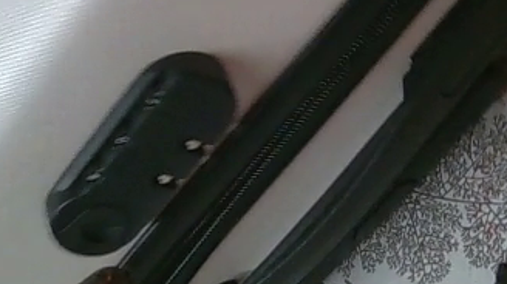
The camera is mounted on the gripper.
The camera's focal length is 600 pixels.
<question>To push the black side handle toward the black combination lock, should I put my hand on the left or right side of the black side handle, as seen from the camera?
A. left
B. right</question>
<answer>B</answer>
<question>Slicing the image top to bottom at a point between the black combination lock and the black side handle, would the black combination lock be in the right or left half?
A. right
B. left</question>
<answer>B</answer>
